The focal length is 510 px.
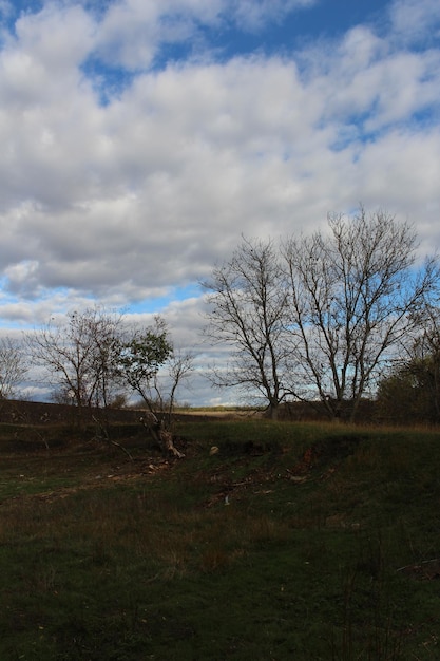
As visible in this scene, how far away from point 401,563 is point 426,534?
47.6 inches

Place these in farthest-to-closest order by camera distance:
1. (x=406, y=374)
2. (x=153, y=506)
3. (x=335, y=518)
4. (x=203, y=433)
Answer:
1. (x=406, y=374)
2. (x=203, y=433)
3. (x=153, y=506)
4. (x=335, y=518)

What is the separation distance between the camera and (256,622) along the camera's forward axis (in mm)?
5711

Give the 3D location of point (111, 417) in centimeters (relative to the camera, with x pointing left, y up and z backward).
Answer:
(575, -461, -2692)

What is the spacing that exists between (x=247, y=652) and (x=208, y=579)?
2.27 m

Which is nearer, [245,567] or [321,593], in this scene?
[321,593]

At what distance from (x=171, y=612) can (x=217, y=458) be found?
11.1 metres

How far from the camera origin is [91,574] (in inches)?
288

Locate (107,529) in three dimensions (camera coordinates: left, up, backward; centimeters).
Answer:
(225, -397, -1015)

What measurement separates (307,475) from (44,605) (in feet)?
28.6

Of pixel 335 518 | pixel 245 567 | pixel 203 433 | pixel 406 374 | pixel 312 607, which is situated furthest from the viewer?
pixel 406 374

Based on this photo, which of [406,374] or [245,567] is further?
[406,374]

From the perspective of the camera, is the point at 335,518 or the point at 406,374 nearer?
the point at 335,518

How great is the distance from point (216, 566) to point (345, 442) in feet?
25.6

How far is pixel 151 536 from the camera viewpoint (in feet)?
31.1

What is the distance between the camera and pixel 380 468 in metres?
12.1

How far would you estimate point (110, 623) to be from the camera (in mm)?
5605

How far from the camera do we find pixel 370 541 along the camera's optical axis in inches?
319

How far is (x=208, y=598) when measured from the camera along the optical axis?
6.50 metres

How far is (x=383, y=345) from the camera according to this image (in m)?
27.1

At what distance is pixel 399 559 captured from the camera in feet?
24.5

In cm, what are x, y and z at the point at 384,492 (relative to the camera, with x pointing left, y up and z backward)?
(-349, -343, -1077)

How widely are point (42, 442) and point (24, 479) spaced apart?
8017 mm
